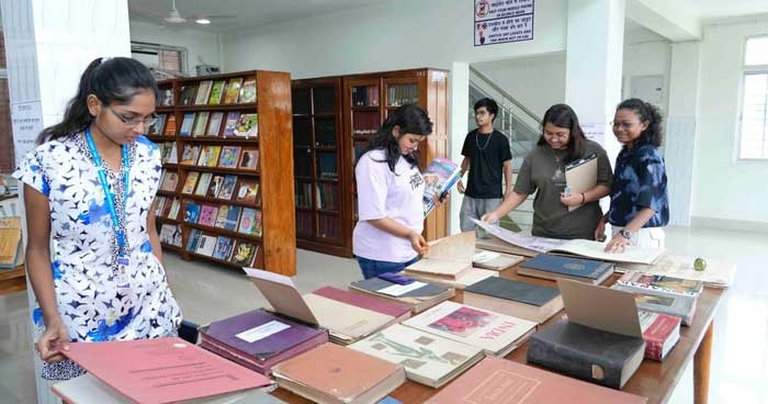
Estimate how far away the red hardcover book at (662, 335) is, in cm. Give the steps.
Edge pixels: (659, 313), (659, 361)
Real size ≈ 11.2 cm
Size in the image = 361 - 313 = 48 px
Focal length ≈ 510 px
Depth = focal length · real size / size in the image = 510 · 11.2 / 48 = 119.0 cm
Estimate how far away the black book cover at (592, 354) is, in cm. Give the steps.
Edge pixels: (528, 338), (639, 366)
Real size ≈ 24.3 cm
Size in the image = √((639 - 528)² + (366 - 338)²) = 114 px
Depth = focal length · real size / size in the image = 510 · 24.3 / 114 = 108.7 cm
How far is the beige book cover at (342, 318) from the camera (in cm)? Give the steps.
Edge pixels: (302, 296), (394, 322)
Real size ≈ 25.3 cm
Size in the image = √((394 - 302)² + (322 - 296)²) = 96 px
Depth = focal length · real size / size in the image = 510 · 25.3 / 96 = 134.4 cm
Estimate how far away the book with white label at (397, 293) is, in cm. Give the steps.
Edge pixels: (349, 285), (445, 300)
Real size ≈ 29.9 cm
Size in the image = √((445 - 349)² + (300 - 285)²) = 97 px
Depth = focal length · real size / size in the image = 510 · 29.9 / 97 = 157.2 cm
